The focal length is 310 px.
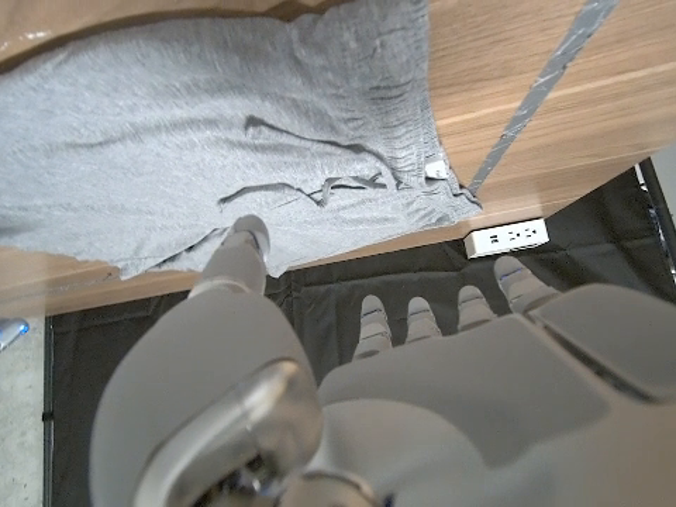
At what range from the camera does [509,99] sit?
24.7 cm

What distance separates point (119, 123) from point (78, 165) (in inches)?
2.61

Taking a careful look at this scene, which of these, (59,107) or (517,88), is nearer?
(59,107)

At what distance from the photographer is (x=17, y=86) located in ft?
0.512

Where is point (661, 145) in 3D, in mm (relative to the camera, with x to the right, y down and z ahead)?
(378, -115, 386)

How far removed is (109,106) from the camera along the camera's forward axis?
17.8cm

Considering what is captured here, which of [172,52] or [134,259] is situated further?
[134,259]

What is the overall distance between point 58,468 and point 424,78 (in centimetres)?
126.6

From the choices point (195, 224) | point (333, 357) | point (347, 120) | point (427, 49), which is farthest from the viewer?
point (333, 357)

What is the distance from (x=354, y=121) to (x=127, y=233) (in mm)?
313

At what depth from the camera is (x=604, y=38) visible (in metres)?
0.205

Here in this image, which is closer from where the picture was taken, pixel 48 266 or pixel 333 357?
pixel 48 266

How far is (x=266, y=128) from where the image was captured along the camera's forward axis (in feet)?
0.732

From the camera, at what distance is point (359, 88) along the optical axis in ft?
0.654

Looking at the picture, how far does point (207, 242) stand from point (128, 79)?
0.914 ft

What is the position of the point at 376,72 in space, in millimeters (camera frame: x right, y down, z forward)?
(23, -98, 190)

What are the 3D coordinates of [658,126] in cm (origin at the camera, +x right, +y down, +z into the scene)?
(32.2, -11.7, 33.2)

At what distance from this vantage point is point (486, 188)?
1.410 feet

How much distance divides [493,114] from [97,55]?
267 mm

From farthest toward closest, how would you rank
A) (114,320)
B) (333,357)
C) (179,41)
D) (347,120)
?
1. (114,320)
2. (333,357)
3. (347,120)
4. (179,41)

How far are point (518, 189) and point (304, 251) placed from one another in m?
0.348

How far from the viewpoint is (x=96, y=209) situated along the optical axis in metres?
0.300

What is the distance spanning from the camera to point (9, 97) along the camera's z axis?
0.526 ft
